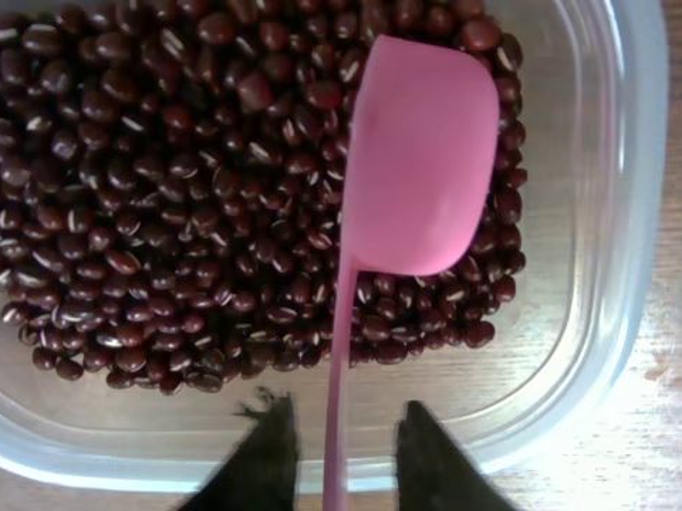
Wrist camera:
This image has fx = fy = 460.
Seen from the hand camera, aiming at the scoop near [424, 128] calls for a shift up.
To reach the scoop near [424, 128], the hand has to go right.
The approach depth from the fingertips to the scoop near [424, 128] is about 0.7 in.
